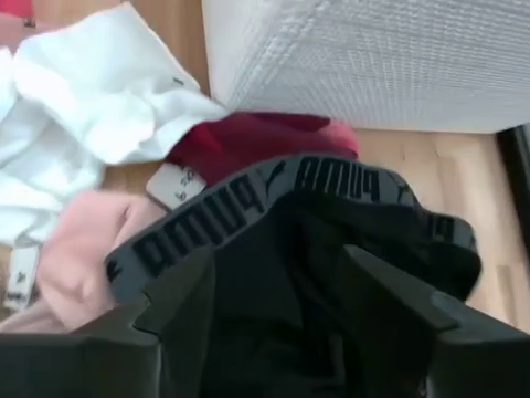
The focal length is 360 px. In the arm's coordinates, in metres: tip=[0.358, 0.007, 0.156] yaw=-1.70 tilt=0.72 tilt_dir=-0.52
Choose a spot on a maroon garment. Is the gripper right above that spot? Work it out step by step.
Maroon garment: at (225, 144)
Where the gripper would land: (188, 287)
Gap right in the picture ~ 0.019 m
Gap up in the picture ~ 0.098 m
Picture right, in the arm's axes = (cos(yaw), sin(yaw)) = (cos(-1.70), sin(-1.70)) = (-0.129, -0.992)
Picture up, in the arm's axes = (-sin(yaw), cos(yaw)) = (0.992, -0.129)
Move = gap right * picture right + gap up * picture up = 0.019 * (-0.129, -0.992) + 0.098 * (0.992, -0.129) = (0.095, -0.031) m
Target = tip + move = (0.358, 0.007) + (0.095, -0.031) = (0.453, -0.024) m
Distance to move = sqrt(0.095**2 + (-0.031)**2) = 0.100 m
Lined up (within 0.02 m)? 0.100 >= 0.02, so no
